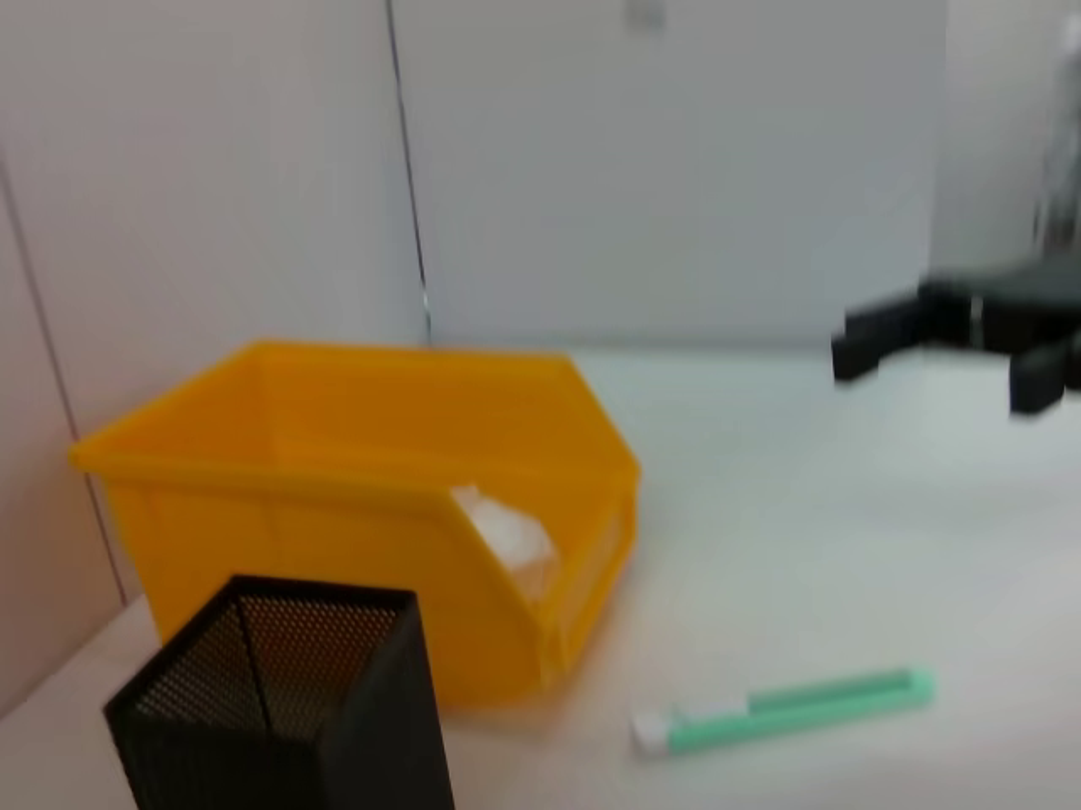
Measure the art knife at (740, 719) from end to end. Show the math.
Real size ≈ 12.6 cm
Edge pixels: (634, 738), (934, 686)
Size in pixels = √((934 − 634)² + (738 − 686)²) = 304 px
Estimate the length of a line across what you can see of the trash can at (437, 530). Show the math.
Real size ≈ 23.9 cm
Edge pixels: (112, 516), (635, 539)
Size in pixels = √((635 − 112)² + (539 − 516)²) = 524 px
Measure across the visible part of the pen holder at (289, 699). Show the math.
Real size ≈ 9.8 cm
Edge pixels: (117, 692), (433, 692)
Size in pixels = 433 − 117 = 316 px
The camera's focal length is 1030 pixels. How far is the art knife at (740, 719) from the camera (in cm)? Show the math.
Distance = focal length × real size ÷ size in pixels = 1030 × 12.6 ÷ 304 = 42.7 cm
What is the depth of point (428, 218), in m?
0.835
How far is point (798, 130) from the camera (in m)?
0.730
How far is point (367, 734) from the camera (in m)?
0.306
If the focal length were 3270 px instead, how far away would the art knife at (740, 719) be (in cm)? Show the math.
Distance = focal length × real size ÷ size in pixels = 3270 × 12.6 ÷ 304 = 135.5 cm
